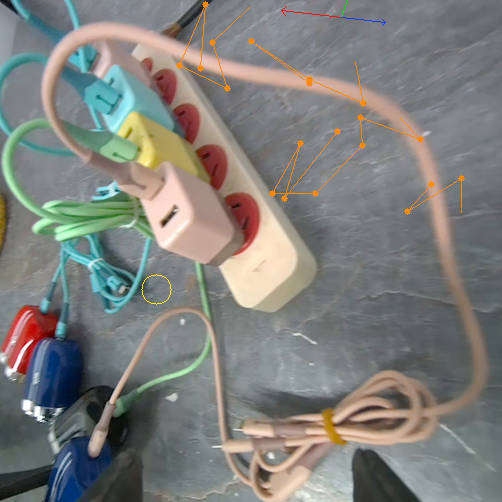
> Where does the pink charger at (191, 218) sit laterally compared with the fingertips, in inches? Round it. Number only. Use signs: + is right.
-1
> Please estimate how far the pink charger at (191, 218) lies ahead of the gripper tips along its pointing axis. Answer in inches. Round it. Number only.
3
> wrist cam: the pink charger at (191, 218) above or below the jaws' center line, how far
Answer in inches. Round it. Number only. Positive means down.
-2
